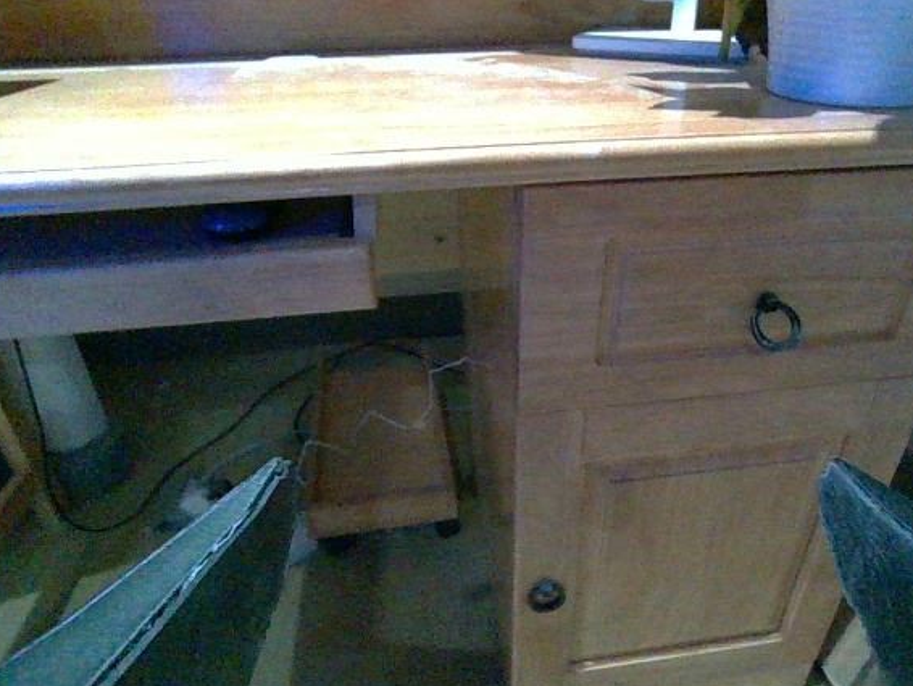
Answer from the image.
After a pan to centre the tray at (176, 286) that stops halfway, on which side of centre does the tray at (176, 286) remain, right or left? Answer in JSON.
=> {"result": "left"}
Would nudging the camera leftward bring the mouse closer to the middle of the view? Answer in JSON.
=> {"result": "yes"}
